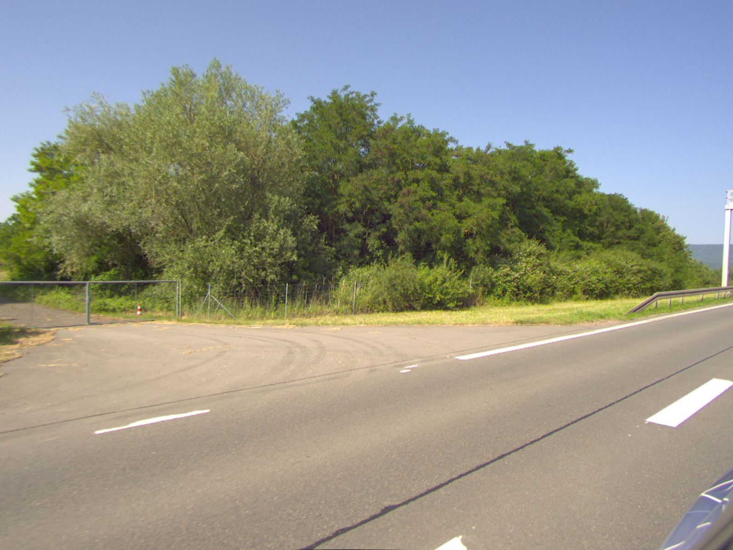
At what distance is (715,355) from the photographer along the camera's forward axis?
28.0 ft

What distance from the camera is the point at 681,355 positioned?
8.57 m

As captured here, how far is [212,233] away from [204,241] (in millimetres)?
738

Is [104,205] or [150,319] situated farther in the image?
[104,205]

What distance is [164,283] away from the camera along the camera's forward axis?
20.2 metres

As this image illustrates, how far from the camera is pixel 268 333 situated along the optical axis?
1291cm

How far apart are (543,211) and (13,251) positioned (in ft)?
115

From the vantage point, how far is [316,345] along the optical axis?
32.6 feet

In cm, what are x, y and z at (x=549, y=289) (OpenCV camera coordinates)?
(1174, 87, 2960)

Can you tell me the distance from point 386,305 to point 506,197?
15342mm

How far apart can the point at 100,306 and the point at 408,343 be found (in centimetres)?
1798

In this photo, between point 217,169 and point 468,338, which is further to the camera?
point 217,169

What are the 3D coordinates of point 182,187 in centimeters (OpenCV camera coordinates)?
(-749, -342, 1815)

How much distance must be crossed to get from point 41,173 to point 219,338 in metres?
25.0

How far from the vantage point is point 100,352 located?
33.0 feet

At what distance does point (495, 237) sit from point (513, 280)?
3551 millimetres

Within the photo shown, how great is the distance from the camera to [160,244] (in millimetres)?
21449

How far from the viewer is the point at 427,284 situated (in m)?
22.9

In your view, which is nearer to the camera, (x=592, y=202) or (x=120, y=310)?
(x=120, y=310)

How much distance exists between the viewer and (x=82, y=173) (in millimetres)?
24034

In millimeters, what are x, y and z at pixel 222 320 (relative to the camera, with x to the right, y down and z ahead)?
(-5538, 1693, 17297)

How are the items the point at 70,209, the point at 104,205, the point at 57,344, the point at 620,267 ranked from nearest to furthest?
1. the point at 57,344
2. the point at 70,209
3. the point at 104,205
4. the point at 620,267

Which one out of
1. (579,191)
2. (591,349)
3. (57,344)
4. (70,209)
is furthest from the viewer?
(579,191)
